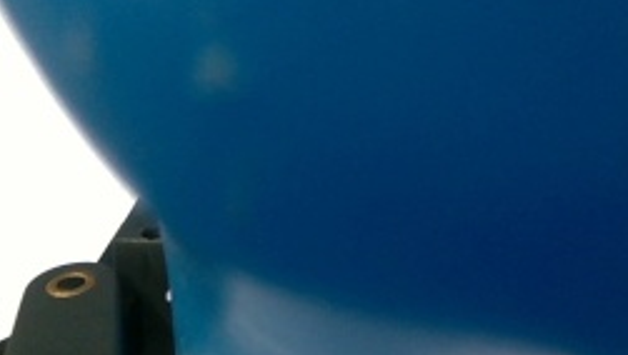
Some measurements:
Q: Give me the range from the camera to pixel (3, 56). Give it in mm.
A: 308 mm.
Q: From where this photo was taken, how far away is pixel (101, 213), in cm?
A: 21.4 cm.
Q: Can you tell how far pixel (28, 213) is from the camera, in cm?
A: 21.4 cm.
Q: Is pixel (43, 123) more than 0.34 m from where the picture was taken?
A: No.
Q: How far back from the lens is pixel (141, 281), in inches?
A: 3.4 in.
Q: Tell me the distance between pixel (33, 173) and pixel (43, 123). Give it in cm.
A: 3.8 cm.
